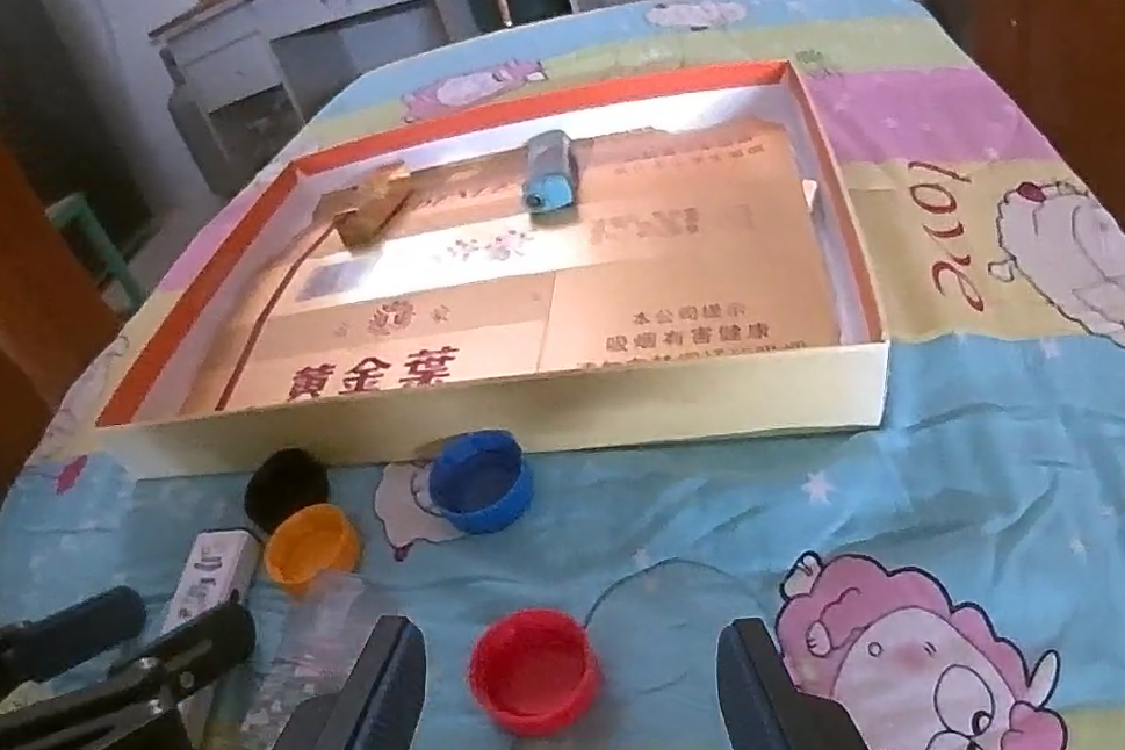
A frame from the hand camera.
Q1. To make the red bottle cap at (534, 677)'s bounding box enclose the orange cap at (315, 541) as well, do you extend it on the right or left side?
A1. left

Q2. If the image is turned a quarter turn counterclockwise, does the orange cap at (315, 541) end up higher or lower than the red bottle cap at (534, 677)?
A2. lower

